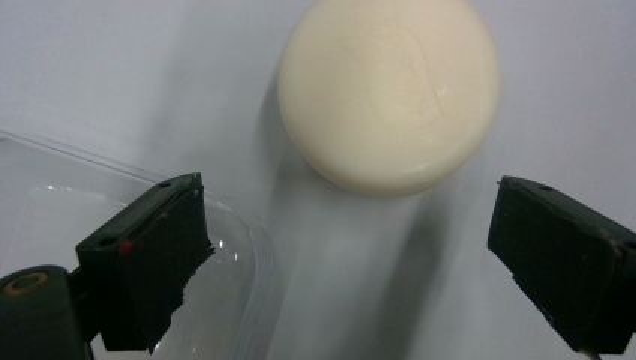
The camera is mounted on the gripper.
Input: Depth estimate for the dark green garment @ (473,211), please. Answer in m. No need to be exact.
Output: can't see any dark green garment
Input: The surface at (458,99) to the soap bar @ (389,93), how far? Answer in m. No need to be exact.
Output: 0.02
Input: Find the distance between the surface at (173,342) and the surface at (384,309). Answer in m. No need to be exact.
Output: 0.09
